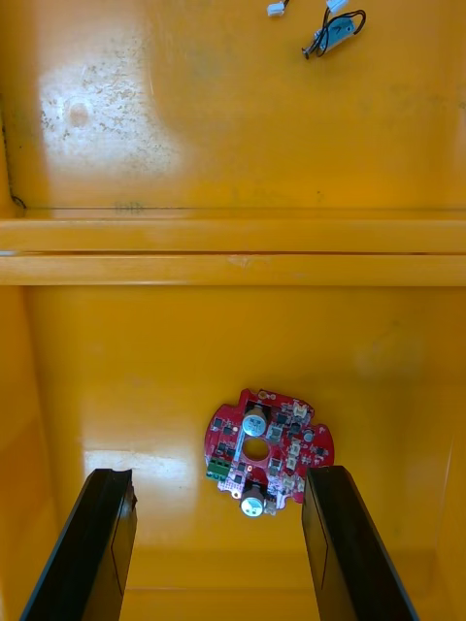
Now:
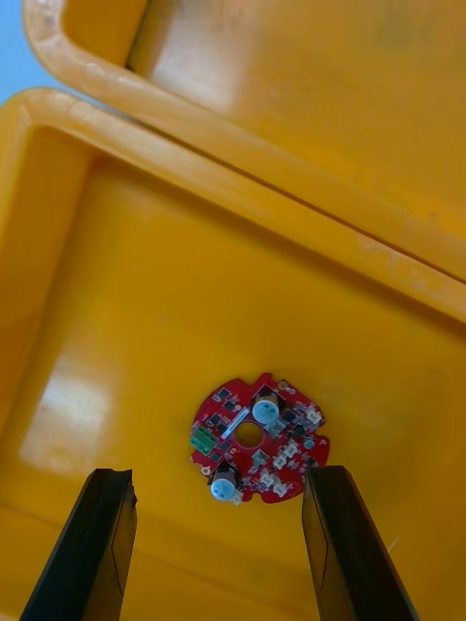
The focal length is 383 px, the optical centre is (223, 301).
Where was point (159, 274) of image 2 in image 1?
[117, 346]
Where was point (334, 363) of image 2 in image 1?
[300, 356]
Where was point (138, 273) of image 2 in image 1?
[100, 352]
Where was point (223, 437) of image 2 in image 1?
[236, 459]
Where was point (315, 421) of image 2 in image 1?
[302, 415]
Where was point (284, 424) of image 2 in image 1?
[281, 427]
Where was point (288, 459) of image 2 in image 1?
[298, 457]
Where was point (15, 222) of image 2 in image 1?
out of view
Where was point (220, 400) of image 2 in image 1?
[218, 428]
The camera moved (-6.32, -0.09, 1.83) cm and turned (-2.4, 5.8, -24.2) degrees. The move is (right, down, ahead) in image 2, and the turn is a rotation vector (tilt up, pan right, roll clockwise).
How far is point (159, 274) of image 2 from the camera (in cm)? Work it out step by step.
Same point in image 1: (117, 346)
Lens distortion: small
With the camera's turn undone = (117, 346) rotated by (2.4, -5.8, 24.2) degrees = (69, 274)
Shift in x = 69 - 159 = -90 px
Pixels from centre = 69 - 223 = -154 px
Depth = (focal length * move right - pixels from centre * move ahead) / shift = (383 * (-6.32) - (-154) * 1.83) / (-90) = (-2420.56 - (-281.82)) / (-90) = -2138.74 / (-90) = 23.8 cm
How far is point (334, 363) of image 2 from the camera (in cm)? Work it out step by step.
Same point in image 1: (300, 356)
Lens distortion: small
With the camera's turn undone = (300, 356) rotated by (2.4, -5.8, 24.2) degrees = (236, 358)
Shift in x = 236 - 334 = -98 px
Pixels from centre = 236 - 223 = 13 px
Depth = (focal length * move right - pixels from centre * move ahead) / shift = (383 * (-6.32) - 13 * 1.83) / (-98) = (-2420.56 - 23.79) / (-98) = -2444.35 / (-98) = 24.9 cm
